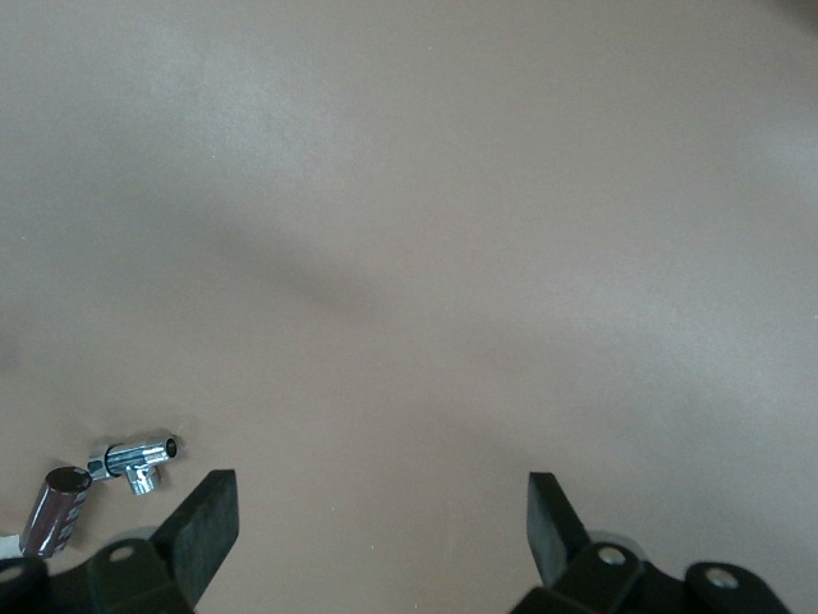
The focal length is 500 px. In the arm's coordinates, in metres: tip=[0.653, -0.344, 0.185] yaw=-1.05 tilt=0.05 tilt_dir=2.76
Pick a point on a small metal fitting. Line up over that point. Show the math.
Small metal fitting: pixel (134, 459)
Spot straight below the gripper: (409, 368)
Offset right in the picture ≈ -0.199 m
Offset up in the picture ≈ -0.062 m
Picture right, in the arm's axes = (cos(yaw), sin(yaw)) = (cos(-1.05), sin(-1.05)) = (0.498, -0.867)
Picture up, in the arm's axes = (-sin(yaw), cos(yaw)) = (0.867, 0.498)
Move = offset right * picture right + offset up * picture up = -0.199 * (0.498, -0.867) + (-0.062) * (0.867, 0.498) = (-0.153, 0.142) m
New position = tip + move = (0.653, -0.344) + (-0.153, 0.142) = (0.500, -0.202) m
Distance to move = sqrt((-0.153)^2 + 0.142^2) = 0.209 m
Lined up to begin with (within 0.02 m)? 0.209 >= 0.02, so no
